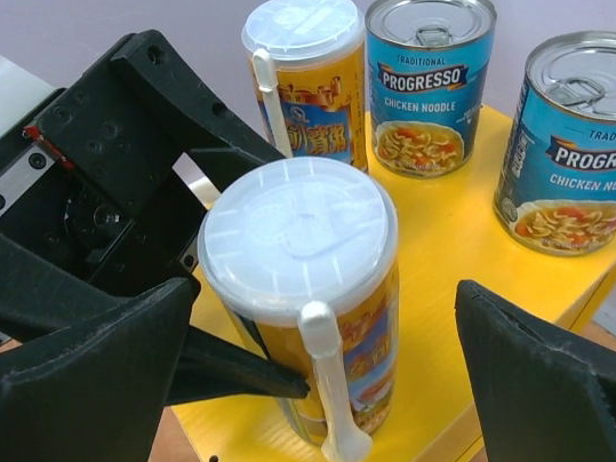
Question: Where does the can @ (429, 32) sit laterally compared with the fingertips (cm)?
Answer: right: 6.3

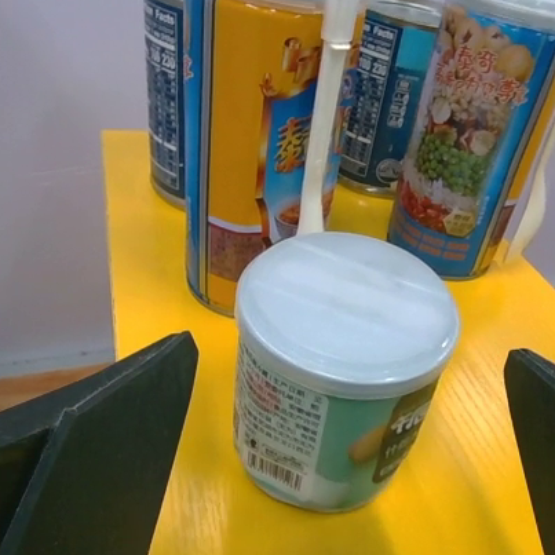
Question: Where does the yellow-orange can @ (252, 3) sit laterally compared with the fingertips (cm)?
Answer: left: 3.3

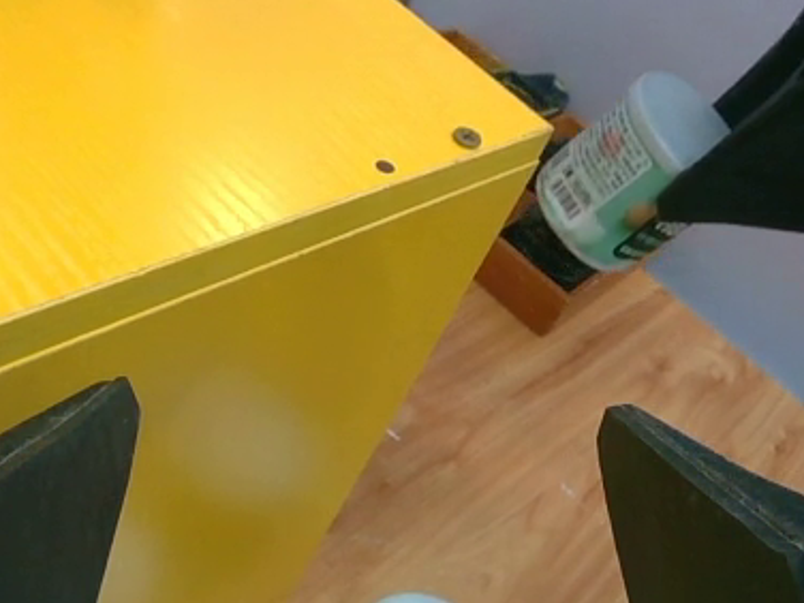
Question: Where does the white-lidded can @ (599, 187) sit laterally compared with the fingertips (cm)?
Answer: right: 10.0

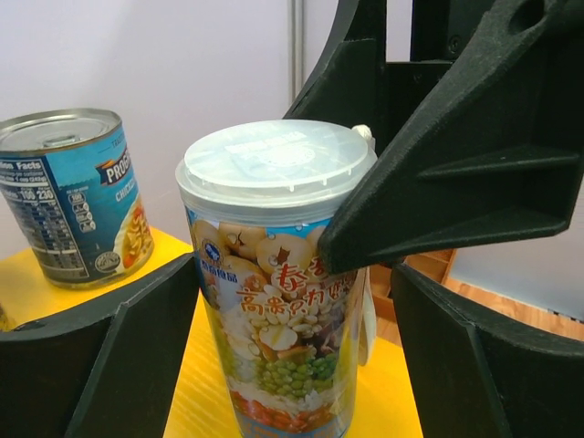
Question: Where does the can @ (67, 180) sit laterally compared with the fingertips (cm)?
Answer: left: 14.4

